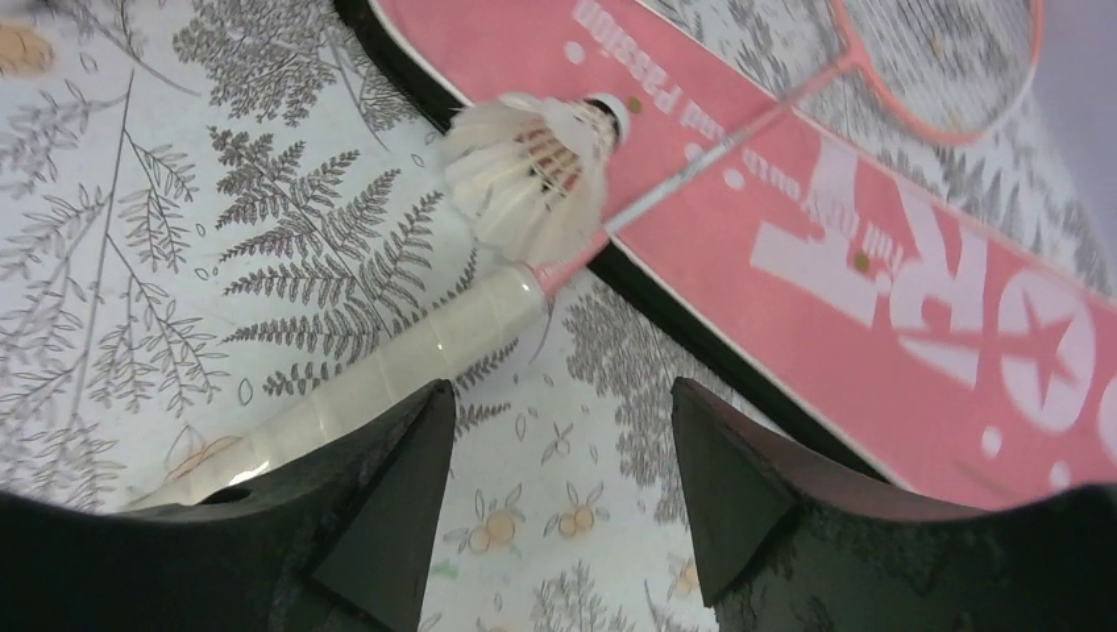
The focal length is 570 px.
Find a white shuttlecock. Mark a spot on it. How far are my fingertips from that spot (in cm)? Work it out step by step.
Where the fingertips would meet: pixel (560, 392), depth ≈ 14.9 cm
White shuttlecock: pixel (528, 145), depth ≈ 21.1 cm
Forward = object depth - fingertip depth = 21.1 - 14.9 = 6.2 cm
Right of the fingertips ≈ -1.2 cm
Down from the fingertips ≈ -8.4 cm
Total distance = √(forward² + right² + down²) = √(6.2² + (-1.2)² + (-8.4)²) = 10.5 cm
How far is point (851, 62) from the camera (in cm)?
34.1
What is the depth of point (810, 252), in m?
0.296
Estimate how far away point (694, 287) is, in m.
0.271
